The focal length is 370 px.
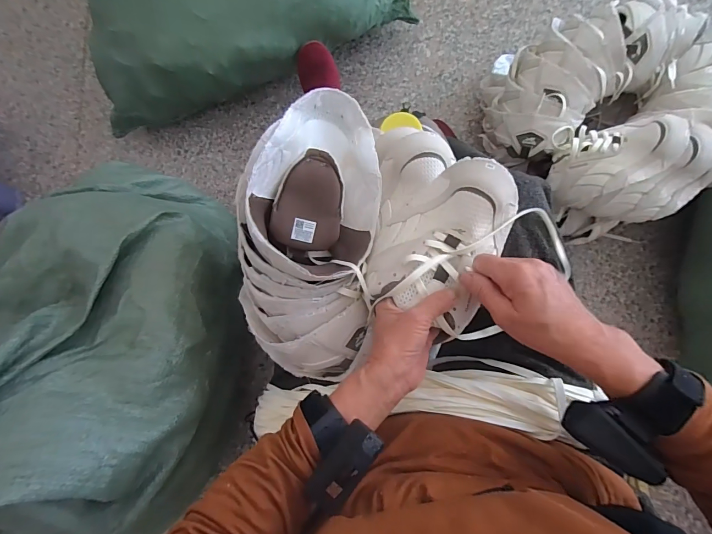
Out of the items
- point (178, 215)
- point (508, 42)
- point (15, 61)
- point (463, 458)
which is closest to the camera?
point (463, 458)

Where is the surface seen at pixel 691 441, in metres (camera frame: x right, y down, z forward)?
(0.239, 0.124, 0.274)

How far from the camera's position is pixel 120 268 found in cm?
49.0

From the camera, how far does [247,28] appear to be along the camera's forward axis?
689mm

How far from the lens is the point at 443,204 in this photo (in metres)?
0.41

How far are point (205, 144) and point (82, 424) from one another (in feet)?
2.44

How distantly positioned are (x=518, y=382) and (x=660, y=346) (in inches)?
23.72

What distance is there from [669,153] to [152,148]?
1093 millimetres

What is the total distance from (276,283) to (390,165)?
201 millimetres

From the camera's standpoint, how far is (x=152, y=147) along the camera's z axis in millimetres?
957

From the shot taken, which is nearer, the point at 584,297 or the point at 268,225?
the point at 268,225

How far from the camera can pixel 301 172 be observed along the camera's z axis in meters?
0.43

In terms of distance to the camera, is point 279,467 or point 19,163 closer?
point 279,467

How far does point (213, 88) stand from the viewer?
831 mm

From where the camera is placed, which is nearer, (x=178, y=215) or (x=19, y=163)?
(x=178, y=215)

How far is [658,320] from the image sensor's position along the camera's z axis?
79.5 centimetres

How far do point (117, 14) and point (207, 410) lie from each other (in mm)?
777

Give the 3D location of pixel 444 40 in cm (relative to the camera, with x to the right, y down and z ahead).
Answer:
(21.8, -56.3, 91.1)

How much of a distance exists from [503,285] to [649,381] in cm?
12.3

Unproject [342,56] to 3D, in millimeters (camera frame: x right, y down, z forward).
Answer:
(-36, -537, 929)

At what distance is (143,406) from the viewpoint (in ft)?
1.48

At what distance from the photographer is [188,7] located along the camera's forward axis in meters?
0.67

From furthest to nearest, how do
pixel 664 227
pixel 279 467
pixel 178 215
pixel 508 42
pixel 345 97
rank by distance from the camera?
pixel 508 42 → pixel 664 227 → pixel 178 215 → pixel 345 97 → pixel 279 467
